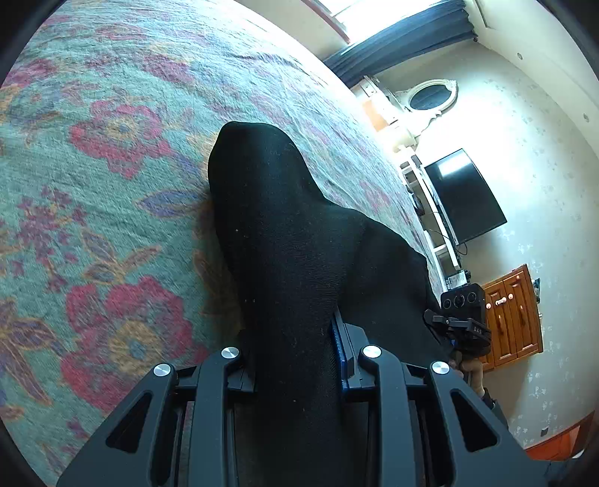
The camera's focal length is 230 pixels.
Operator: Range to the big flowery bed cover located at (x=112, y=150) in centimetres? Number only.
Robot: 9.9
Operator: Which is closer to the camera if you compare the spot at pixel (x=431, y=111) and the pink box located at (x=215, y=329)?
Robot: no pink box in view
Operator: I need the depth offset of the spot at pixel (x=258, y=108) relative to the spot at pixel (x=114, y=181), please. [centimetres] Number only.
Robot: 16.2
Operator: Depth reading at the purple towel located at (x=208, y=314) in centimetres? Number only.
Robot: no purple towel in view
Operator: From this vantage point, how far off is the black pants located at (x=285, y=240) in centimetres? Number only.
Robot: 11.7
